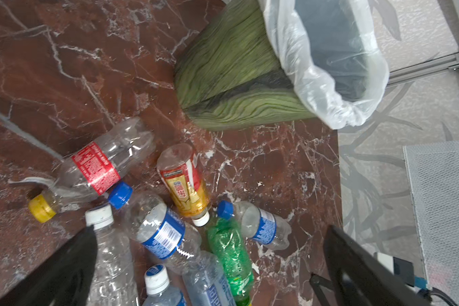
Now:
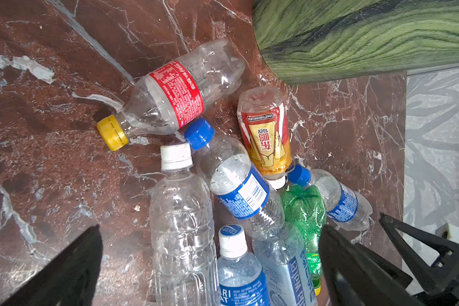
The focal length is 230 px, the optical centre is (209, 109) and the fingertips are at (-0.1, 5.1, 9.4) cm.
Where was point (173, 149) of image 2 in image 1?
[93, 214]
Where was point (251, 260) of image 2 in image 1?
[174, 292]
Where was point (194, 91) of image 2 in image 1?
[107, 166]
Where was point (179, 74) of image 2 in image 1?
[94, 155]
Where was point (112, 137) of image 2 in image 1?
[40, 213]
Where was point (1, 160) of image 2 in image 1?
out of view
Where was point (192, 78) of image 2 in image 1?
[105, 156]
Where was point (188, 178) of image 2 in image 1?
[108, 234]
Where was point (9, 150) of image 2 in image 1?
out of view
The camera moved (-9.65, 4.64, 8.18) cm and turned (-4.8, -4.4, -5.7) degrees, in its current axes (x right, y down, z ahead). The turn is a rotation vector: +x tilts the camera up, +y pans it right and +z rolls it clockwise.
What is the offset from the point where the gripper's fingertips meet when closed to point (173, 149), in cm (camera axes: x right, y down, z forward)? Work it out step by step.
Match in image 1: (93, 214)
Lens distortion: small
Corrected for the turn = (93, 214) rotated by (4.8, 4.4, 5.7) degrees = (109, 178)
Parallax in x = 109 - 173 = -64 px
Pixels from centre = 109 - 209 = -100 px
Depth = (focal length × move right - pixels from centre × move ahead) / parallax = (230 × (-9.65) - (-100) × 8.18) / (-64) = (-2219.5 - (-818)) / (-64) = -1401.5 / (-64) = 21.9 cm
Right of the camera ≈ -3.5 cm
Down from the camera ≈ 3.6 cm
Offset = (right, down, depth) - fingertips = (-3.5, 3.6, 21.9) - (-0.1, 5.1, 9.4) = (-3.4, -1.5, 12.5) cm
Would closing now pinch that exact spot? no
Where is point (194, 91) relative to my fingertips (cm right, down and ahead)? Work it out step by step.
Match in image 1: (107, 166)
Lens distortion: small
Corrected for the turn = (107, 166) rotated by (4.8, 4.4, 5.7) degrees = (125, 136)
Parallax in x = 125 - 194 = -69 px
Pixels from centre = 125 - 209 = -84 px
Depth = (focal length × move right - pixels from centre × move ahead) / parallax = (230 × (-9.65) - (-84) × 8.18) / (-69) = (-2219.5 - (-687.12)) / (-69) = -1532.38 / (-69) = 22.2 cm
Right of the camera = (x - centre x) × depth / focal length = (194 - 209) × 22.2 / 230 = -1.4 cm
Down from the camera = (y - centre y) × depth / focal length = (91 - 109) × 22.2 / 230 = -1.7 cm
Offset = (right, down, depth) - fingertips = (-1.4, -1.7, 22.2) - (-0.1, 5.1, 9.4) = (-1.3, -6.8, 12.8) cm
Would closing now pinch that exact spot? no
